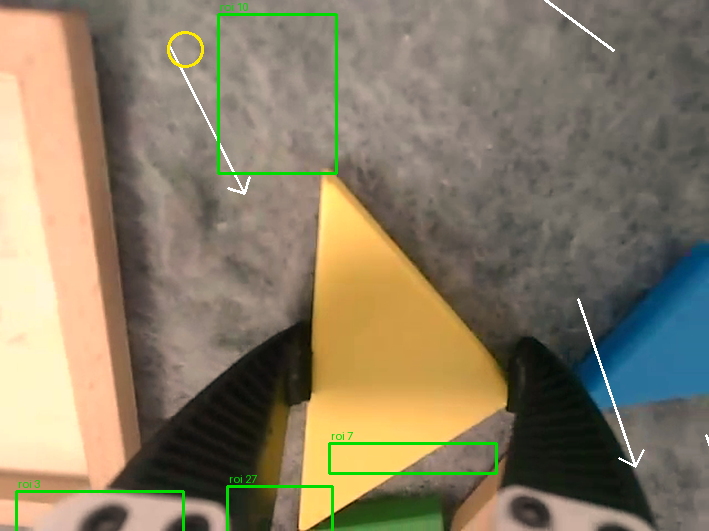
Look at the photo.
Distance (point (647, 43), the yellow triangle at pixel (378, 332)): 0.075 metres
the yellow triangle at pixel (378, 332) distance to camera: 0.110 metres
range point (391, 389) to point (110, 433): 0.066 metres
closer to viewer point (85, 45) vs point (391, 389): Point (85, 45)
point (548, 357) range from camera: 0.106 metres
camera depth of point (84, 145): 0.092 metres
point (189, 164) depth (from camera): 0.102 metres
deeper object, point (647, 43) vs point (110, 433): Point (110, 433)
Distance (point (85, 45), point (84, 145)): 0.017 metres
